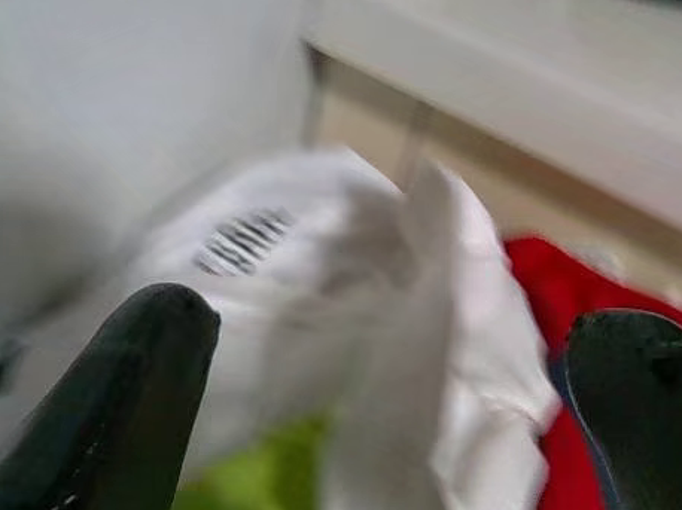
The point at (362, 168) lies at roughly 301 mm from the camera.
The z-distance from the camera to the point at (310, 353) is 210 mm.
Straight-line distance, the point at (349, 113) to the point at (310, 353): 162 mm.
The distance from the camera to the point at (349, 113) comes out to 327 mm.
